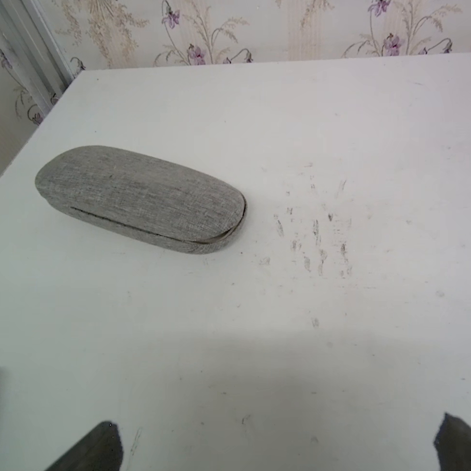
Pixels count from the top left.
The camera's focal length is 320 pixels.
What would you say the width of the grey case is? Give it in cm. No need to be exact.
That'd be about 6cm.
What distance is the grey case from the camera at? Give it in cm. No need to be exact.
Approximately 22cm.
